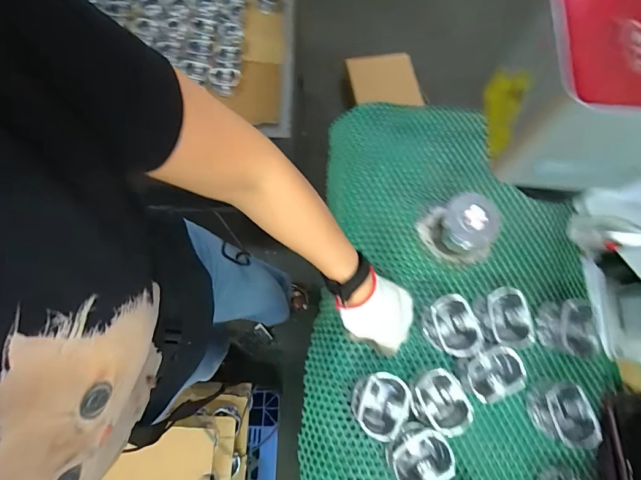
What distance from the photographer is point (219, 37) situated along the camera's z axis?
3.448 ft

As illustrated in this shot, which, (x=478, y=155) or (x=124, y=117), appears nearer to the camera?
(x=124, y=117)

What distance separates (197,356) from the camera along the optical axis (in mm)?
440

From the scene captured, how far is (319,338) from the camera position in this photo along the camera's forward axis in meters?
0.55

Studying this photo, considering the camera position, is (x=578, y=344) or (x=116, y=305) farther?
(x=578, y=344)

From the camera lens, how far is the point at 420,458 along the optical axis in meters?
0.47

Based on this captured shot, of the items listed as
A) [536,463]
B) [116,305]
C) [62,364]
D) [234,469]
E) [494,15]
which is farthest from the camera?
[494,15]

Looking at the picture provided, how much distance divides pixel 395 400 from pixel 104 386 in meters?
0.37

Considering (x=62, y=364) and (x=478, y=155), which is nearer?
(x=62, y=364)

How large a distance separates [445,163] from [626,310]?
34.5 centimetres

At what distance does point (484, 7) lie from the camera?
1.48 m

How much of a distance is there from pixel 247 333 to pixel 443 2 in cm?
154.5

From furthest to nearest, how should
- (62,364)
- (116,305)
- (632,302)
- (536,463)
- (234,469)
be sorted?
(234,469) > (632,302) > (536,463) > (116,305) > (62,364)

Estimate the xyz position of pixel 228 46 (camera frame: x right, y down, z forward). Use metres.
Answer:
(-0.263, -0.554, 1.033)

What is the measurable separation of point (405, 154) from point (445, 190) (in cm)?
8.6

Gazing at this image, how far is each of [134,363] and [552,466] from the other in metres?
0.54

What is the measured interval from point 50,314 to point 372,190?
18.52 inches

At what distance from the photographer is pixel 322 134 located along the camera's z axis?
55.08 inches

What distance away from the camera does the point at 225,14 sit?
1.04 meters

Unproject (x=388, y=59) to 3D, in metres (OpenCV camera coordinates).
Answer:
(0.244, -0.650, 1.302)

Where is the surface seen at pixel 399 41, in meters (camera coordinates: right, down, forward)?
(0.347, -0.874, 1.595)

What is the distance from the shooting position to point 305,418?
527 mm

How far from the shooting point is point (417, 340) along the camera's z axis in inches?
20.35
